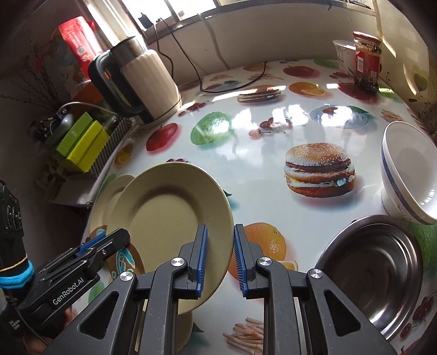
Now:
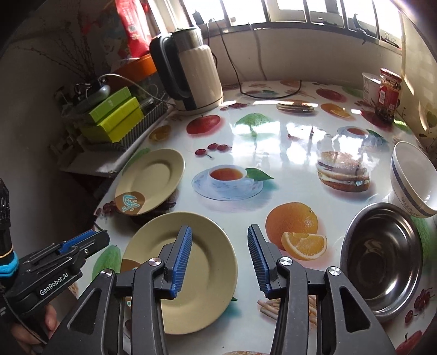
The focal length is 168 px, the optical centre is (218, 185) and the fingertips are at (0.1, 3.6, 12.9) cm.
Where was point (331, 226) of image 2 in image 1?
[303, 248]
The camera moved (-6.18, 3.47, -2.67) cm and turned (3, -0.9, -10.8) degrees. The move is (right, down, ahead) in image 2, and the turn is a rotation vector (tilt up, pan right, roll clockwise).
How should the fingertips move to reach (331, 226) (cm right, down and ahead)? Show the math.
Same point in image 1: (303, 248)
Lens distortion: noticeable, but triangulation still works here
Corrected for the turn = (303, 248) rotated by (-3, 0.9, 10.8) degrees = (294, 274)
Parallax in y = 274 - 226 = 48 px
Pixels from centre = 274 - 185 = 89 px
Depth = (focal length * move down - pixels from centre * move ahead) / parallax = (168 * 3.47 - 89 * (-2.67)) / 48 = (582.96 - (-237.63)) / 48 = 820.59 / 48 = 17.1 cm
Right of the camera ≈ 14.1 cm
Down from the camera ≈ 5.1 cm
From the fingertips = (right, down, depth) - fingertips = (14.1, 5.1, 17.1) - (0.1, 3.6, 12.9) = (14.0, 1.5, 4.2) cm
Between the fingers? no
